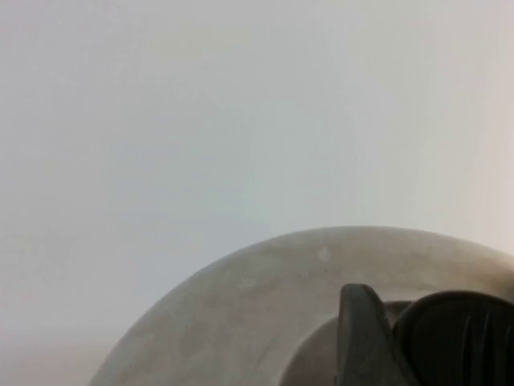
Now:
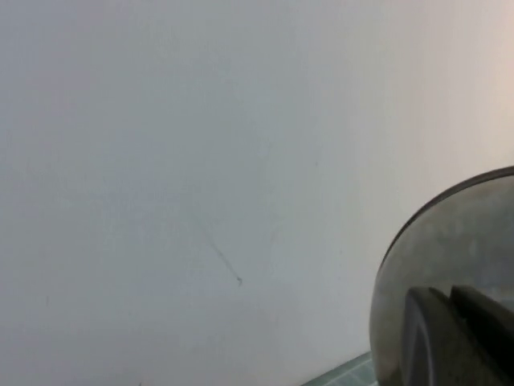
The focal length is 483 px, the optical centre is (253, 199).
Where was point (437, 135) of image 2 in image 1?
out of view
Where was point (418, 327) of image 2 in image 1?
on the gripper
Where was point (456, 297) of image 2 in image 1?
on the gripper
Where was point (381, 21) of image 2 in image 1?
out of view
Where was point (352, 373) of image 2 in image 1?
out of view
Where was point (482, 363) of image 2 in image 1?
on the gripper
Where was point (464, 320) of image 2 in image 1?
on the gripper
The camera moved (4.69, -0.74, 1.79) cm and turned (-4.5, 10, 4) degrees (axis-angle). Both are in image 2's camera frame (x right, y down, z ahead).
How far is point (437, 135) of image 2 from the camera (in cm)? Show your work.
Match in image 1: out of view, so can't triangulate
Depth by eye: about 69.7 cm
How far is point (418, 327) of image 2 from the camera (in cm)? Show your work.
Match in image 1: it moves with the camera, so can't triangulate
Depth by eye: about 9.8 cm
